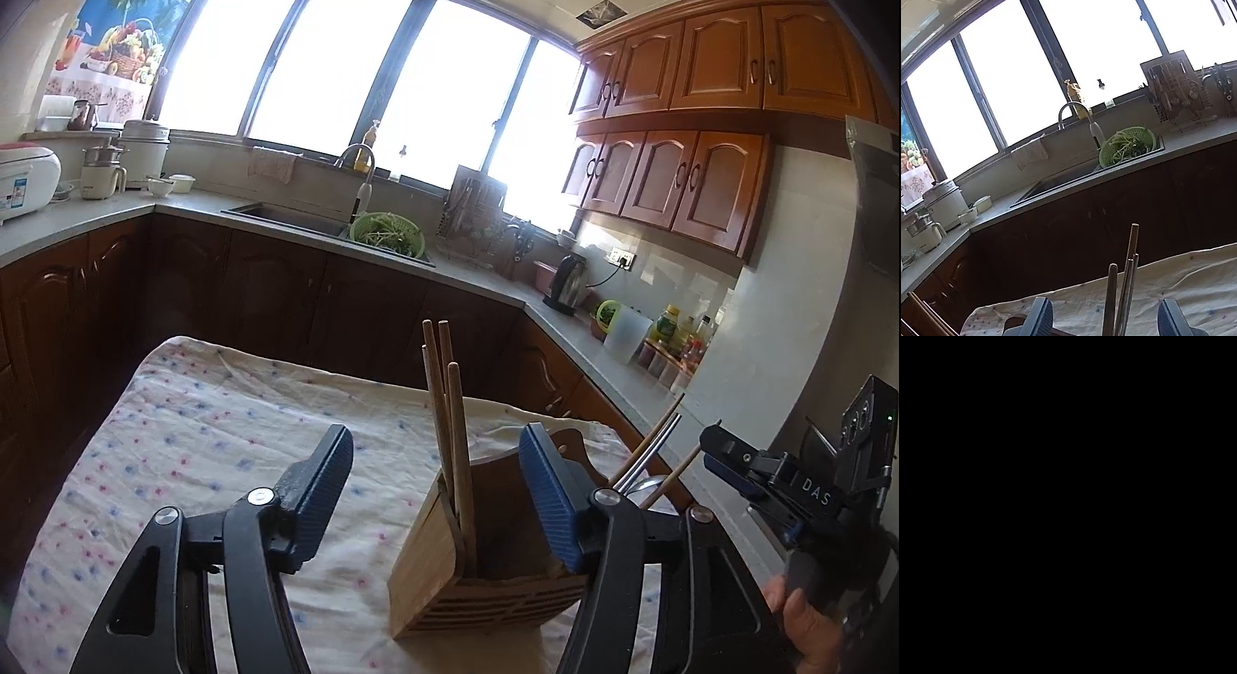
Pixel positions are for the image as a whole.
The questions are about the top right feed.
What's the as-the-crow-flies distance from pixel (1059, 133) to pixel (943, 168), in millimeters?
I get 1189 mm.
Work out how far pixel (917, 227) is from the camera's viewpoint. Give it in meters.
Roughly 1.401 m.
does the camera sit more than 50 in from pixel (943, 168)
yep
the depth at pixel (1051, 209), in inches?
Close to 50.2 in.
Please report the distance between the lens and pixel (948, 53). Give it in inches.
I'd estimate 80.2 in.
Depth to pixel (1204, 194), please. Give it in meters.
That's 1.068 m.
